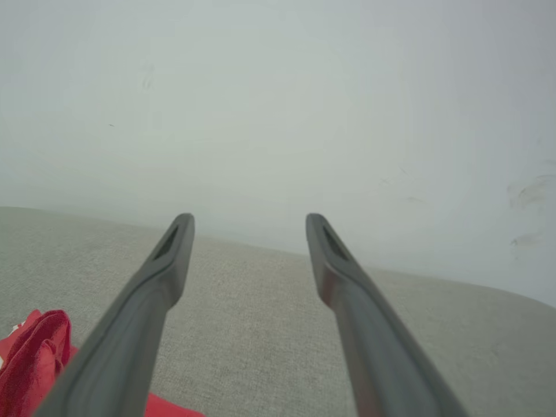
The estimated depth of the wall at [249, 87] from the camera is fifty-four centimetres.
The distance between the camera and the surface at [41, 81] comes out to sixty-one centimetres.
Comparing the surface at [434, 340] and the surface at [112, 40], the smaller distance from the camera belongs to the surface at [434, 340].
Along the camera's viewing axis, the surface at [496, 330] is thirty-five centimetres out.
The surface at [12, 182] appears at a camera distance of seventy-four centimetres.
The depth of the surface at [458, 262] is fifty-eight centimetres.
The wall at [249, 87] and the surface at [496, 330] are fifty-two centimetres apart.
